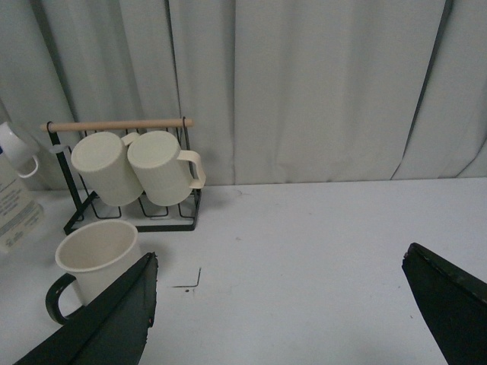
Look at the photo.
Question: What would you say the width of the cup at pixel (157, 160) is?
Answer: Somewhere near 9.0 cm.

